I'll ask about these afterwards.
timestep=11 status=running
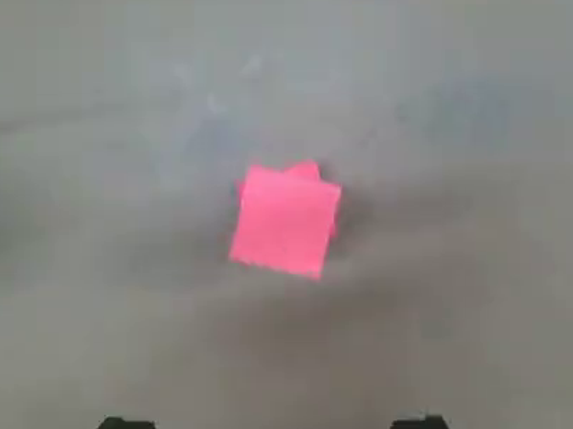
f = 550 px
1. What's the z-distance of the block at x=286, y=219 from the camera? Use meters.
0.346 m
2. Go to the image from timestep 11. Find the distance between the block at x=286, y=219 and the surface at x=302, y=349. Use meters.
0.175 m
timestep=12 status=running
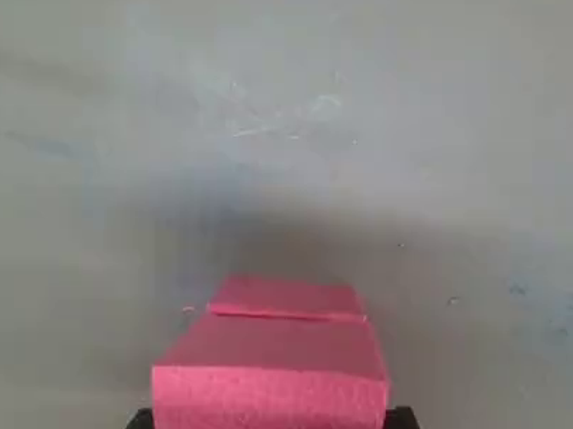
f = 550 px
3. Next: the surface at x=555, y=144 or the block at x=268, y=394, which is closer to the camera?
the block at x=268, y=394
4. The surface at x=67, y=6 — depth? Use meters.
0.255 m
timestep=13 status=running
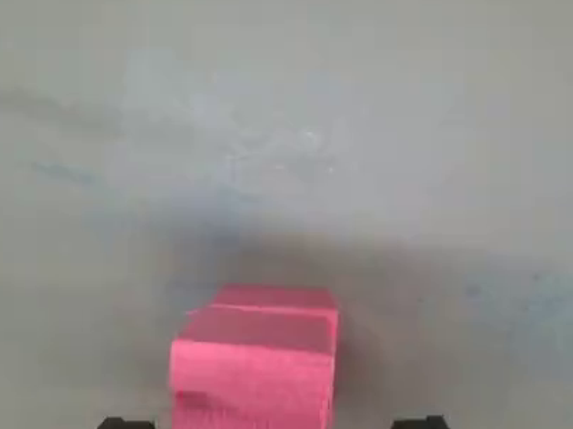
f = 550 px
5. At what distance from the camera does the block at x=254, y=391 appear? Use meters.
0.194 m
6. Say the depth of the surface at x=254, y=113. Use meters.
0.309 m
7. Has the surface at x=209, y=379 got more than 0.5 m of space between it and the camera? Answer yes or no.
no
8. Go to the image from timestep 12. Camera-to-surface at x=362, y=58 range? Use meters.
0.253 m
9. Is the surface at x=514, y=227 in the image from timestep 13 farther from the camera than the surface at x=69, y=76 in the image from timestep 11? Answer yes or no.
no
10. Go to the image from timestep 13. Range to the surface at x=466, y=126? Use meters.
0.307 m
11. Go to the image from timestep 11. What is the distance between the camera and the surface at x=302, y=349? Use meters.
0.476 m
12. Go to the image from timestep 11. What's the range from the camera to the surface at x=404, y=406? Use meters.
0.482 m
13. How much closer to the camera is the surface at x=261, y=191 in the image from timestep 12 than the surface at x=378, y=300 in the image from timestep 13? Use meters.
0.054 m
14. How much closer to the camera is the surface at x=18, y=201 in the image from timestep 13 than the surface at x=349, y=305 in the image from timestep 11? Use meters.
0.157 m
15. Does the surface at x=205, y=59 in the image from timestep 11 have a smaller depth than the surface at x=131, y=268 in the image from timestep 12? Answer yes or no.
no
